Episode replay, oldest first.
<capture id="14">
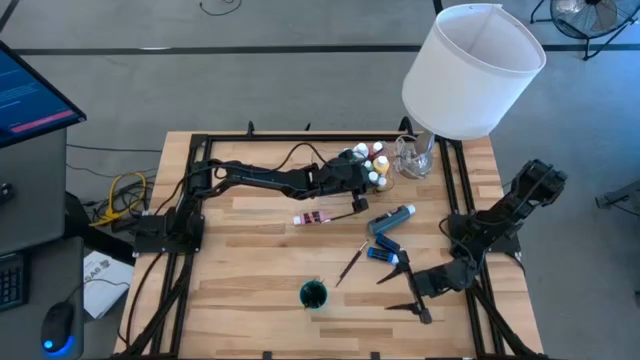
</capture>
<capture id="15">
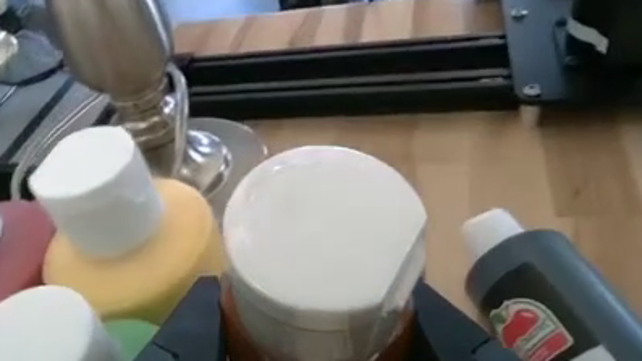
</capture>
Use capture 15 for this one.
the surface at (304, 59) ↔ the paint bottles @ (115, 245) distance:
343 millimeters.
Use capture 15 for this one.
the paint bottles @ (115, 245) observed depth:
125 millimeters.
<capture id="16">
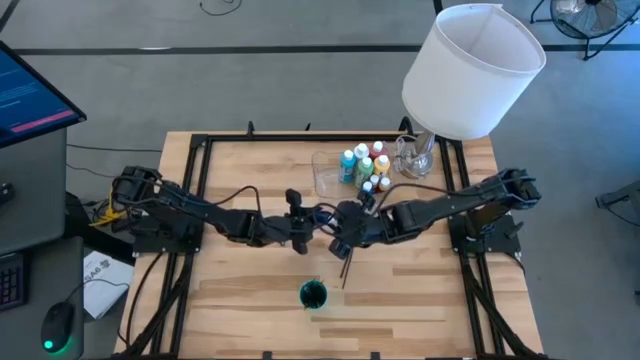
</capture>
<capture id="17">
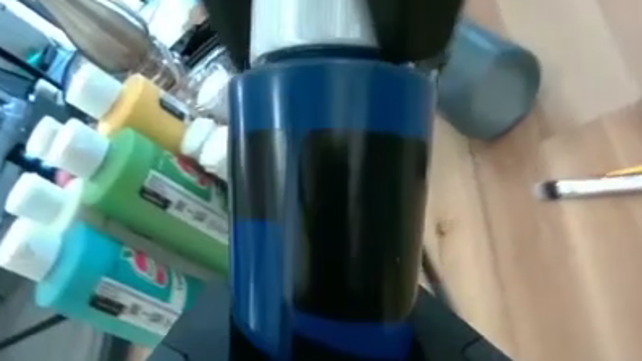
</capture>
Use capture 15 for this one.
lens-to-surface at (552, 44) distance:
394 millimeters.
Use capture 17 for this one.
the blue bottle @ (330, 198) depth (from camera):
72 millimeters.
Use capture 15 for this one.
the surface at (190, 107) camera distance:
425 millimeters.
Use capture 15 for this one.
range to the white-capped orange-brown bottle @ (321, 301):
71 millimeters.
